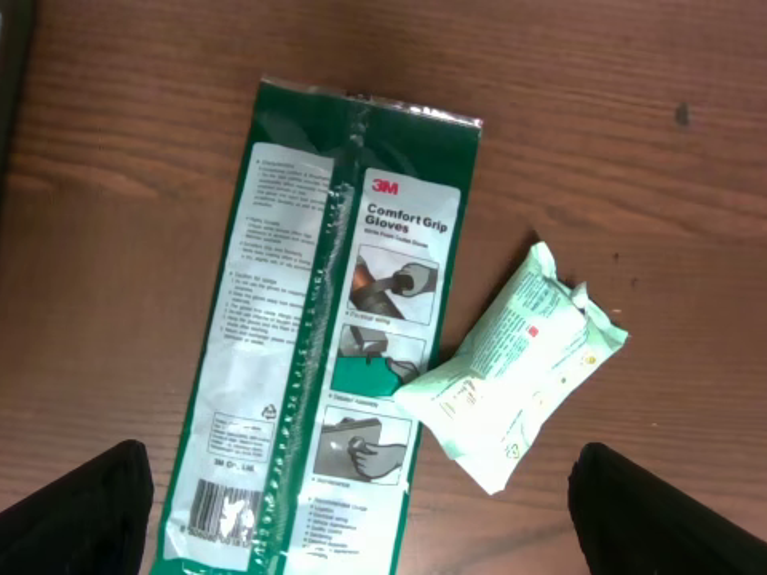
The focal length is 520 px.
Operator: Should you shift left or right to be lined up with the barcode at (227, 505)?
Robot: Easy: left.
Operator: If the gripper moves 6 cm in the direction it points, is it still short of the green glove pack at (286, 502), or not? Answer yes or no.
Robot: Yes
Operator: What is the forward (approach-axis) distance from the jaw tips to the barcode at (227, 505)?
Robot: Approx. 12.8 cm.
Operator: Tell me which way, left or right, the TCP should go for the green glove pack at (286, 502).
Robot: Left, judging by the image.
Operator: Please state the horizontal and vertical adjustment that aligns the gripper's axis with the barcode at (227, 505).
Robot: To line the gripper up with the barcode at (227, 505) in its own frame, it should move 6.9 cm to the left and 15.5 cm down.
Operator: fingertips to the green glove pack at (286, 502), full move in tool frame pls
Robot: Go 3.8 cm to the left, 15.7 cm down and 13.1 cm forward.
